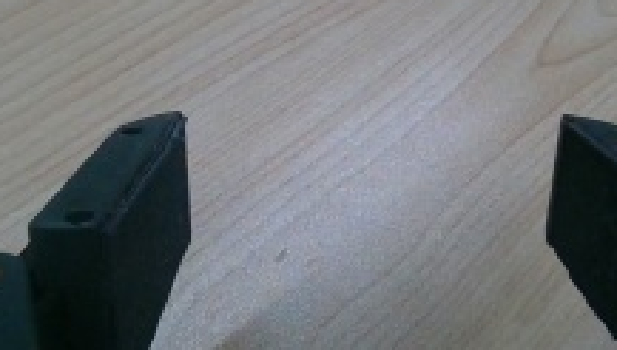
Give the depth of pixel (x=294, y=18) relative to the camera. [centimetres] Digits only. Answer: 17.7
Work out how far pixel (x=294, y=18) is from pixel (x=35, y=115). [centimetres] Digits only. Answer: 7.5
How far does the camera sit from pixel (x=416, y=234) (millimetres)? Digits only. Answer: 137
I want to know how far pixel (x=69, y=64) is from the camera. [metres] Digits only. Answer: 0.168
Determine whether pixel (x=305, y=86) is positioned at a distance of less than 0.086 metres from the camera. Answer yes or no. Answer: no
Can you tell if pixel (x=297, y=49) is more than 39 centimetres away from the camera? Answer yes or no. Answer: no
